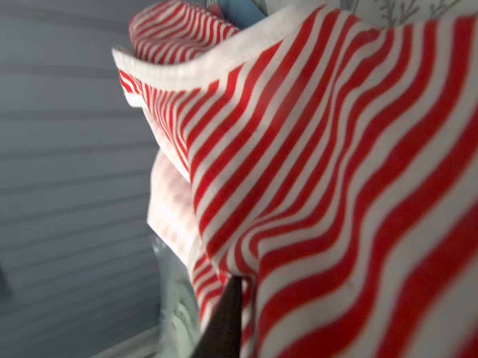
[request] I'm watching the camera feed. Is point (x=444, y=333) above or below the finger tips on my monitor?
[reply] below
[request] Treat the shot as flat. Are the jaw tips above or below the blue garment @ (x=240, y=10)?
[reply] below
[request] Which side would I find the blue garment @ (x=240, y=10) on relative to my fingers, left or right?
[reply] left
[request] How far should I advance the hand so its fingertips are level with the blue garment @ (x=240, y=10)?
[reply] approximately 0.161 m
